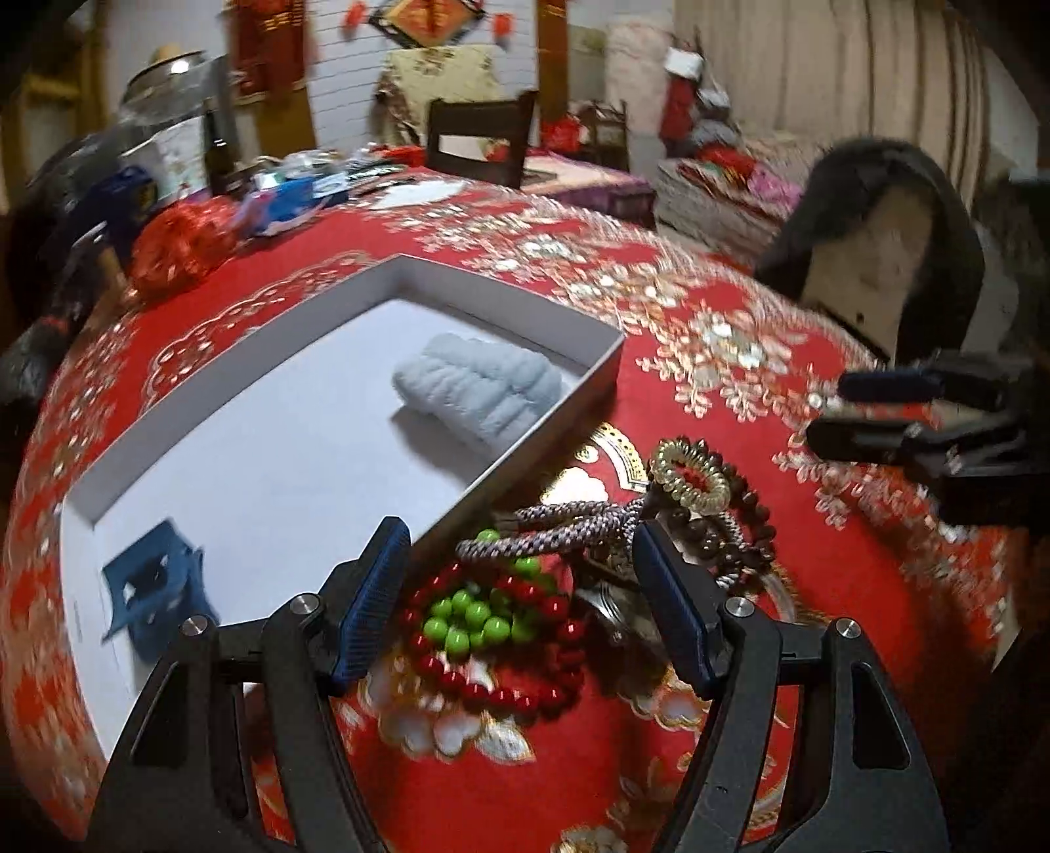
- the fluffy pale-blue scrunchie measured width (mm): 51
- estimated depth of the white tray (mm): 199
- the fluffy pale-blue scrunchie observed depth (mm): 179
